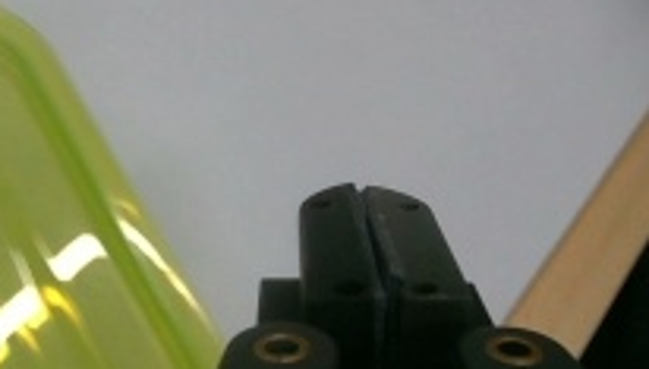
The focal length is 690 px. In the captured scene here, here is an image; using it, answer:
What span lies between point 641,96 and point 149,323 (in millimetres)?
226

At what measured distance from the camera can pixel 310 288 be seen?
0.086m

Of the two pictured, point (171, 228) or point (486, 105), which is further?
point (486, 105)

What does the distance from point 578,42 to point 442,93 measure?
0.081 metres

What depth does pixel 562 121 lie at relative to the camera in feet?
0.882

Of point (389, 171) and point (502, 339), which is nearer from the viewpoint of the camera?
point (502, 339)

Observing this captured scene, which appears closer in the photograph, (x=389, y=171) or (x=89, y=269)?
(x=89, y=269)

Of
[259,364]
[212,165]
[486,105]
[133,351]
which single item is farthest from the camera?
[486,105]

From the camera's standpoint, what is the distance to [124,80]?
0.212m

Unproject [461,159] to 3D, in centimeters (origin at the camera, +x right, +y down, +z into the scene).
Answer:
(4.8, -0.8, 24.1)

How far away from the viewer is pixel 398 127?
23.9cm

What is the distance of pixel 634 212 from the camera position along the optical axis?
0.870 ft

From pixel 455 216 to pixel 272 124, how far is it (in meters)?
0.067

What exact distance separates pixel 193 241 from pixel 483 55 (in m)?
0.142

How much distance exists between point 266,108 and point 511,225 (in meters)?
0.092

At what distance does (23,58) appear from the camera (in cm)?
20.5

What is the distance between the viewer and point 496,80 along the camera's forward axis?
26.7 cm

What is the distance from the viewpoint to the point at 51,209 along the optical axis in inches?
7.37

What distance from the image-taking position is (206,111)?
0.216 metres

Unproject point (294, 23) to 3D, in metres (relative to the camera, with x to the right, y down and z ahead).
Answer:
(-0.011, -0.055, 0.246)

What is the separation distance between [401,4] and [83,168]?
0.139 meters

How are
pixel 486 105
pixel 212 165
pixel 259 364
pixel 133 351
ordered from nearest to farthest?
pixel 259 364 < pixel 133 351 < pixel 212 165 < pixel 486 105

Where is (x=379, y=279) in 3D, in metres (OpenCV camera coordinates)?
(0.007, 0.013, 0.090)
